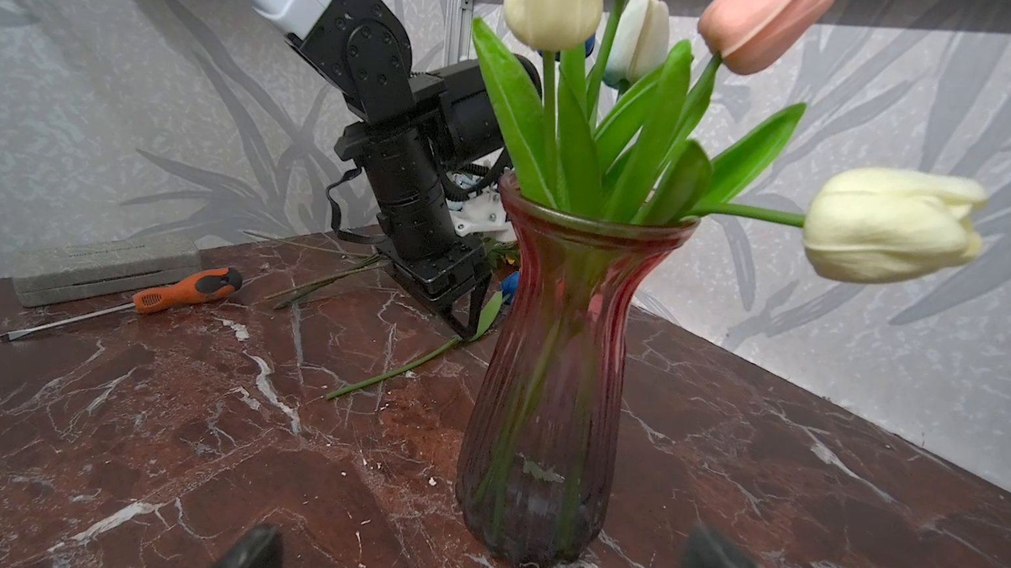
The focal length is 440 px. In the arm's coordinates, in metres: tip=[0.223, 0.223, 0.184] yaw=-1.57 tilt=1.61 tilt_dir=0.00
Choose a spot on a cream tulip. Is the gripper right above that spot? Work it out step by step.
Cream tulip: at (890, 229)
Where the gripper would land: below the picture
Gap right in the picture ≈ 0.120 m
Gap up in the picture ≈ 0.062 m
Picture right, in the arm's axes = (cos(yaw), sin(yaw)) = (cos(-1.57), sin(-1.57)) = (0.001, -1.000)
Picture up, in the arm's axes = (-sin(yaw), cos(yaw)) = (1.000, 0.001)
Move = gap right × picture right + gap up × picture up = 0.120 × (0.001, -1.000) + 0.062 × (1.000, 0.001) = (0.062, -0.120) m
New position = tip + move = (0.223, 0.223) + (0.062, -0.120) = (0.285, 0.103) m
Distance to move = √(0.062² + (-0.120)²) = 0.135 m
Lined up (within 0.02 m)? 0.135 ≥ 0.02, so no
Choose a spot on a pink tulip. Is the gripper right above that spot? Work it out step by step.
Pink tulip: at (772, 4)
Where the gripper would land: below the picture
Gap right in the picture ≈ 0.103 m
Gap up in the picture ≈ 0.133 m
Picture right, in the arm's axes = (cos(yaw), sin(yaw)) = (cos(-1.57), sin(-1.57)) = (0.001, -1.000)
Picture up, in the arm's axes = (-sin(yaw), cos(yaw)) = (1.000, 0.001)
Move = gap right × picture right + gap up × picture up = 0.103 × (0.001, -1.000) + 0.133 × (1.000, 0.001) = (0.133, -0.103) m
New position = tip + move = (0.223, 0.223) + (0.133, -0.103) = (0.356, 0.120) m
Distance to move = √(0.133² + (-0.103)²) = 0.168 m
Lined up (within 0.02 m)? 0.168 ≥ 0.02, so no
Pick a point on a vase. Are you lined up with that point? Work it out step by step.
Vase: at (540, 440)
Where the gripper would land: below the picture
Gap right in the picture ≈ 0.047 m
Gap up in the picture ≈ 0.124 m
Picture right, in the arm's axes = (cos(yaw), sin(yaw)) = (cos(-1.57), sin(-1.57)) = (0.001, -1.000)
Picture up, in the arm's axes = (-sin(yaw), cos(yaw)) = (1.000, 0.001)
Move = gap right × picture right + gap up × picture up = 0.047 × (0.001, -1.000) + 0.124 × (1.000, 0.001) = (0.124, -0.047) m
New position = tip + move = (0.223, 0.223) + (0.124, -0.047) = (0.347, 0.176) m
Distance to move = √(0.124² + (-0.047)²) = 0.133 m
Lined up (within 0.02 m)? 0.133 ≥ 0.02, so no
